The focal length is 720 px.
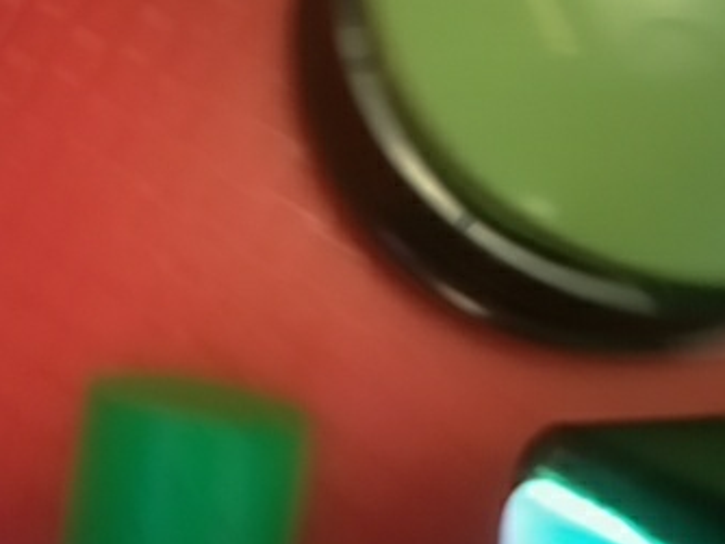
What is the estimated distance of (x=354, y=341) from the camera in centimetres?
10.9

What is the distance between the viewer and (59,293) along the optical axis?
0.349 ft

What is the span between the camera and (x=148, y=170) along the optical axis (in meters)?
0.109

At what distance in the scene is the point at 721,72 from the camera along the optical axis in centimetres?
8.3

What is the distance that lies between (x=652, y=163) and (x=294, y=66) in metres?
0.054

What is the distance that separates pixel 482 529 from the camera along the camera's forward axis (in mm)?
108

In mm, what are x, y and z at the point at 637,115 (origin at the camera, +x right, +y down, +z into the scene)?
(30, -17, 82)

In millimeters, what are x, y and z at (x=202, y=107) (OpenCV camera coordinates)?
(-24, -26, 110)

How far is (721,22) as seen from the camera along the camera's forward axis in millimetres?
83

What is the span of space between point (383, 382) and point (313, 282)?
1.8 centimetres

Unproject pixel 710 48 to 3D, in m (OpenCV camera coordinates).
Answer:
(0.038, -0.024, 0.083)

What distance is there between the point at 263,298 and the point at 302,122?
2.8 centimetres

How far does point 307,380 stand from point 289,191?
0.029 meters

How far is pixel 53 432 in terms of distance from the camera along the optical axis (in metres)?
0.104

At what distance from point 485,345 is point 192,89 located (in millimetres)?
59

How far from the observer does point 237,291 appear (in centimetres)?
10.8

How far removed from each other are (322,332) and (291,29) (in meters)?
0.047

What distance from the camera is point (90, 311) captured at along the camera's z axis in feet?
0.349
